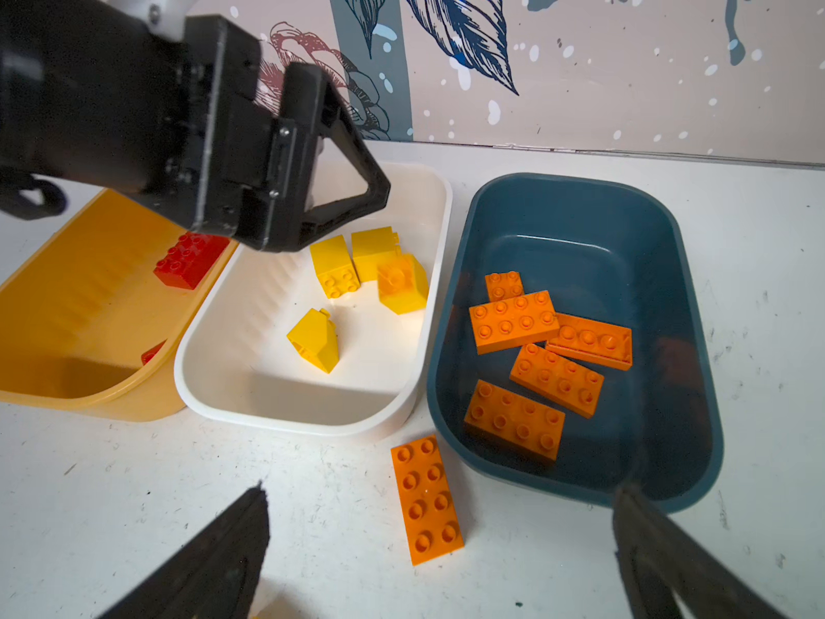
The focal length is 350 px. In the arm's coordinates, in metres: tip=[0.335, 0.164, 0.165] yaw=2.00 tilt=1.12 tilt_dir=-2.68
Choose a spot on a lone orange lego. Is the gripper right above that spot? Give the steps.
Lone orange lego: at (426, 499)
Where the gripper would land: (454, 551)
Offset right in the image ≈ -0.017 m
Offset up in the image ≈ 0.024 m
Image right, in the arm's axes = (cos(yaw), sin(yaw)) = (cos(2.00), sin(2.00)) = (-0.416, 0.909)
Image up, in the arm's axes = (-sin(yaw), cos(yaw)) = (-0.909, -0.416)
Move = offset right * image right + offset up * image up = -0.017 * (-0.416, 0.909) + 0.024 * (-0.909, -0.416) = (-0.015, -0.025) m
Goal = tip + move = (0.335, 0.164) + (-0.015, -0.025) = (0.320, 0.139) m
Distance to move = sqrt((-0.015)^2 + (-0.025)^2) = 0.029 m
Lined up (within 0.02 m)? 0.029 >= 0.02, so no
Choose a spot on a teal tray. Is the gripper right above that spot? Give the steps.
Teal tray: at (659, 310)
Where the gripper would land: (454, 551)
Offset right in the image ≈ 0.160 m
Offset up in the image ≈ 0.142 m
Image right, in the arm's axes = (cos(yaw), sin(yaw)) = (cos(2.00), sin(2.00)) = (-0.416, 0.909)
Image up, in the arm's axes = (-sin(yaw), cos(yaw)) = (-0.909, -0.416)
Move = offset right * image right + offset up * image up = 0.160 * (-0.416, 0.909) + 0.142 * (-0.909, -0.416) = (-0.196, 0.086) m
Goal = tip + move = (0.335, 0.164) + (-0.196, 0.086) = (0.139, 0.250) m
Distance to move = sqrt((-0.196)^2 + 0.086^2) = 0.214 m
Lined up (within 0.02 m)? 0.214 >= 0.02, so no
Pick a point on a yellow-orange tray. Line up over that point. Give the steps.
Yellow-orange tray: at (54, 321)
Where the gripper would land: (454, 551)
Offset right in the image ≈ -0.332 m
Offset up in the image ≈ 0.147 m
Image right, in the arm's axes = (cos(yaw), sin(yaw)) = (cos(2.00), sin(2.00)) = (-0.416, 0.909)
Image up, in the arm's axes = (-sin(yaw), cos(yaw)) = (-0.909, -0.416)
Move = offset right * image right + offset up * image up = -0.332 * (-0.416, 0.909) + 0.147 * (-0.909, -0.416) = (0.004, -0.363) m
Goal = tip + move = (0.335, 0.164) + (0.004, -0.363) = (0.339, -0.199) m
Distance to move = sqrt(0.004^2 + (-0.363)^2) = 0.363 m
Lined up before moving (within 0.02 m)? 0.363 >= 0.02, so no
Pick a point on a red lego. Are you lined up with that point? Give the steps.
Red lego: at (192, 260)
Where the gripper would land: (454, 551)
Offset right in the image ≈ -0.246 m
Offset up in the image ≈ 0.213 m
Image right, in the arm's axes = (cos(yaw), sin(yaw)) = (cos(2.00), sin(2.00)) = (-0.416, 0.909)
Image up, in the arm's axes = (-sin(yaw), cos(yaw)) = (-0.909, -0.416)
Move = offset right * image right + offset up * image up = -0.246 * (-0.416, 0.909) + 0.213 * (-0.909, -0.416) = (-0.091, -0.312) m
Goal = tip + move = (0.335, 0.164) + (-0.091, -0.312) = (0.244, -0.148) m
Distance to move = sqrt((-0.091)^2 + (-0.312)^2) = 0.325 m
Lined up (within 0.02 m)? 0.325 >= 0.02, so no
